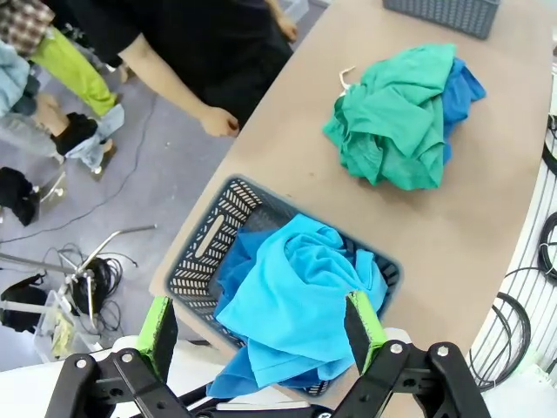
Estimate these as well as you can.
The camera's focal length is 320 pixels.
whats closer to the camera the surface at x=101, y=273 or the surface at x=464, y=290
The surface at x=464, y=290
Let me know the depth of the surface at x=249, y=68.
30.5 in
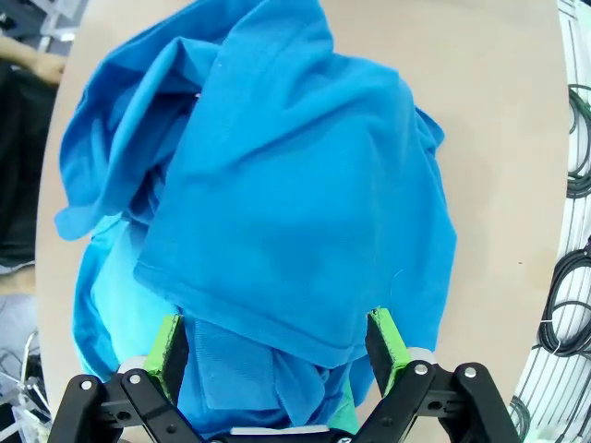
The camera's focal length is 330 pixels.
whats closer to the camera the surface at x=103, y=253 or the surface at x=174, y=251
The surface at x=174, y=251
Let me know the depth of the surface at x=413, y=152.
7.6 in
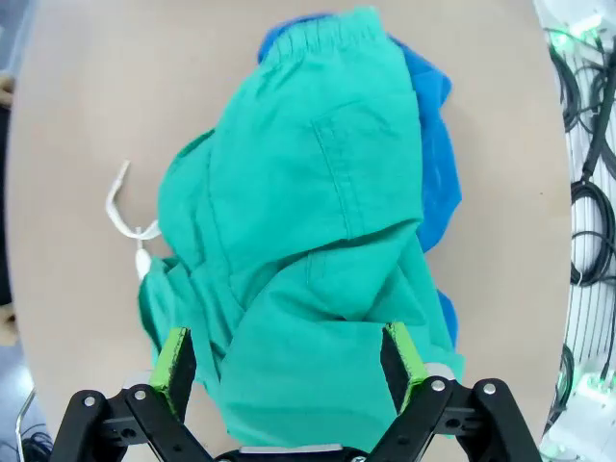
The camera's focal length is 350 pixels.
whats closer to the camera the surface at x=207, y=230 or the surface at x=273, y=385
The surface at x=273, y=385
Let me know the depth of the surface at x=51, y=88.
9.9 in
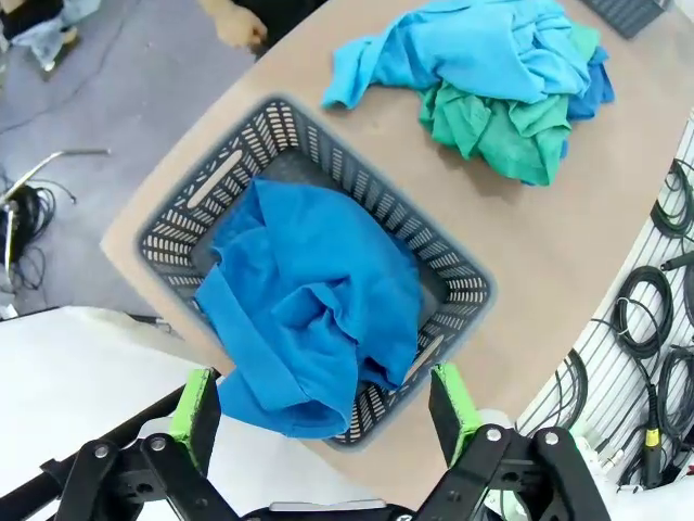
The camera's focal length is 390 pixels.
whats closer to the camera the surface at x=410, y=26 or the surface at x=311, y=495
The surface at x=410, y=26
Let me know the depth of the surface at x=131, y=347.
47.9 in
